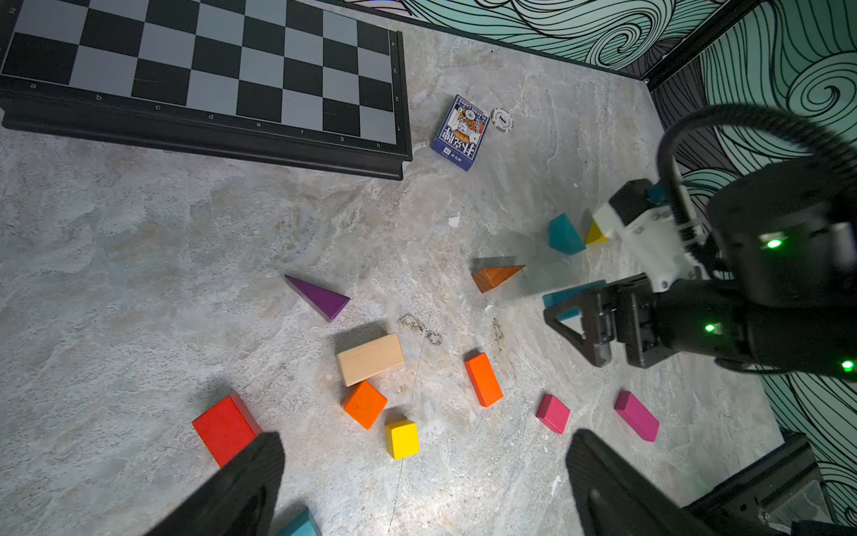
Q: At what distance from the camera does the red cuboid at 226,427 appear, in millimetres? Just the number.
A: 230
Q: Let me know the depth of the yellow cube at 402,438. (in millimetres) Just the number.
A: 276
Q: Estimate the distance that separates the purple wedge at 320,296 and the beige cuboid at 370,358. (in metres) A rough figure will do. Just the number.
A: 0.07
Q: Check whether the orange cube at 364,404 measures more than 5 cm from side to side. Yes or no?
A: no
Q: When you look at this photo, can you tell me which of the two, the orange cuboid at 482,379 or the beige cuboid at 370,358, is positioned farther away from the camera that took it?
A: orange cuboid
